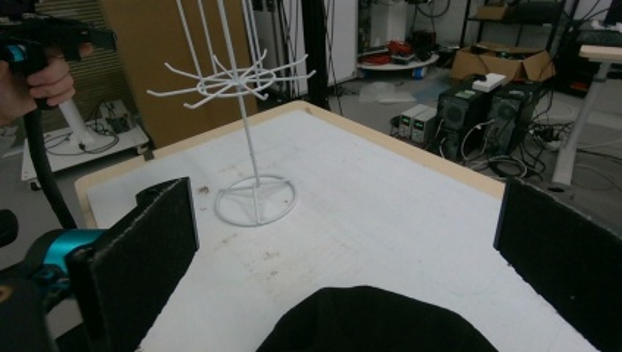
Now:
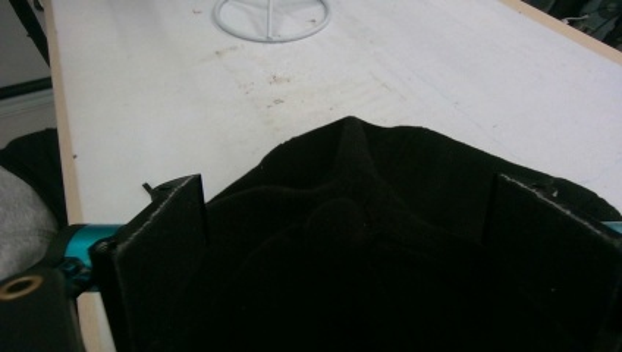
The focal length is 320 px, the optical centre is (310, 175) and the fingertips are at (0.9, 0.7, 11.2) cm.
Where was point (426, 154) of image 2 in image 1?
[371, 306]
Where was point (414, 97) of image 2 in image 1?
[364, 250]
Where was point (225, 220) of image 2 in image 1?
out of view
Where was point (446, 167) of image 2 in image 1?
[384, 313]
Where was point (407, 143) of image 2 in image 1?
[359, 300]
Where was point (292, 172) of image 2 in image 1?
[295, 335]
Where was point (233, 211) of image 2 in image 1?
out of view
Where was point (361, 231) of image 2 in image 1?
out of view
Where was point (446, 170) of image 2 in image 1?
[384, 315]
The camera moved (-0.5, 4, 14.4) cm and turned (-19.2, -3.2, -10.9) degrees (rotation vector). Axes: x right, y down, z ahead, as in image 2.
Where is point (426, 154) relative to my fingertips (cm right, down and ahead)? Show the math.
In image 1: (371, 306)
Lens distortion: small
With the camera's turn undone = (371, 306) rotated by (19.2, 3.2, 10.9) degrees = (370, 203)
Parallax in x = 370 - 426 = -56 px
Pixels from centre = 370 - 310 = 60 px
Depth = (focal length * move right - pixels from centre * move ahead) / parallax = (320 * (-0.5) - 60 * 14.4) / (-56) = (-160 - 864) / (-56) = -1024 / (-56) = 18.3 cm
Right of the camera = (x - centre x) * depth / focal length = (426 - 310) * 18.3 / 320 = 6.6 cm
Down from the camera = (y - centre y) * depth / focal length = (154 - 175) * 18.3 / 320 = -1.2 cm
Offset = (right, down, depth) - fingertips = (6.6, -1.2, 18.3) - (0.9, 0.7, 11.2) = (5.7, -1.9, 7.1) cm
If I closed now, would that point be between the fingertips? no
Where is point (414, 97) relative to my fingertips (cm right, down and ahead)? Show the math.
In image 1: (364, 250)
Lens distortion: small
With the camera's turn undone = (364, 250) rotated by (19.2, 3.2, 10.9) degrees = (376, 153)
Parallax in y = 153 - 97 = 56 px
Pixels from centre = 153 - 175 = -22 px
Depth = (focal length * move down - pixels from centre * move ahead) / parallax = (320 * 4 - (-22) * 14.4) / 56 = (1280 - (-316.8)) / 56 = 1596.8 / 56 = 28.5 cm
Right of the camera = (x - centre x) * depth / focal length = (414 - 310) * 28.5 / 320 = 9.3 cm
Down from the camera = (y - centre y) * depth / focal length = (97 - 175) * 28.5 / 320 = -6.9 cm
Offset = (right, down, depth) - fingertips = (9.3, -6.9, 28.5) - (0.9, 0.7, 11.2) = (8.4, -7.6, 17.3) cm
If I closed now, would that point be between the fingertips? no
